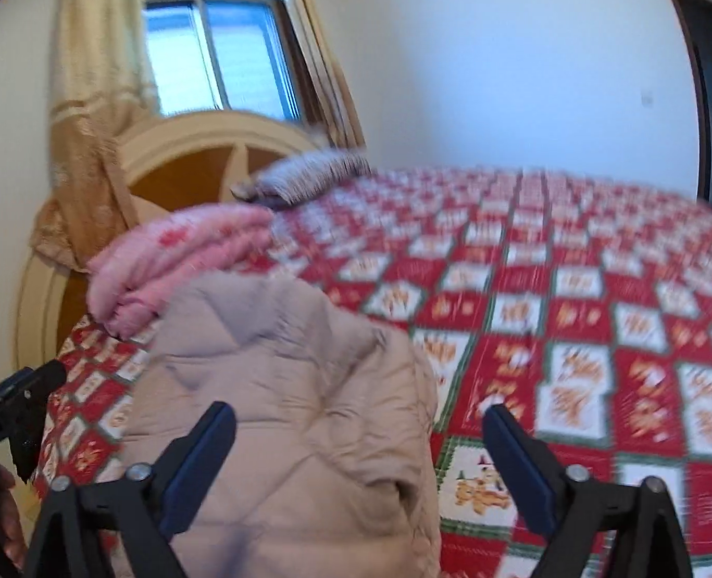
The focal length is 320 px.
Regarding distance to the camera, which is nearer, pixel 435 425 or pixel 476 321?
pixel 435 425

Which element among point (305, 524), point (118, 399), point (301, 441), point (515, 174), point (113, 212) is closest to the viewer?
point (305, 524)

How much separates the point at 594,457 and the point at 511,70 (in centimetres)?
211.2

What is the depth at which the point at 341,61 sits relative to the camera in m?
1.74

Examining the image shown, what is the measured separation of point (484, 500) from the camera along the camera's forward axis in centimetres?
20.0

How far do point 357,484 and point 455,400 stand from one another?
17.6 centimetres

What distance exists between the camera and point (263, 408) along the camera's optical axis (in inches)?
8.02

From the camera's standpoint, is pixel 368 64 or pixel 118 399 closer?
pixel 118 399

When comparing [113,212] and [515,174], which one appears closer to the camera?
[113,212]

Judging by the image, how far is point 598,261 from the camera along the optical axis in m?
0.45

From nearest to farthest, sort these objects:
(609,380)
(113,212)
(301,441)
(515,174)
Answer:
1. (301,441)
2. (609,380)
3. (113,212)
4. (515,174)

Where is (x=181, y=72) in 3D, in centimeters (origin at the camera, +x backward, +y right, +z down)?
(-111.0, -82.6, -106.7)

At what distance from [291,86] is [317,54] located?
0.26 metres

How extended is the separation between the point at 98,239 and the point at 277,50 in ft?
5.00

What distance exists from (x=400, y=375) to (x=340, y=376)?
4.4 centimetres

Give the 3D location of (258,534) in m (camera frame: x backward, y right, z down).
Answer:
(-0.130, -0.054, 0.131)

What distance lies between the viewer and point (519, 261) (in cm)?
51.4

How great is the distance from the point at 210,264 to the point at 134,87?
2.915ft

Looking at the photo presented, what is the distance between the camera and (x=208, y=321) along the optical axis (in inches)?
11.05

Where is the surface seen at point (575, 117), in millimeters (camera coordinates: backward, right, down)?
(-1415, 1334, -1095)

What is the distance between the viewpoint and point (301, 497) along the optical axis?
14.8 centimetres

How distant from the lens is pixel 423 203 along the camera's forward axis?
35.55 inches

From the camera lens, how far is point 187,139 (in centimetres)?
106.7
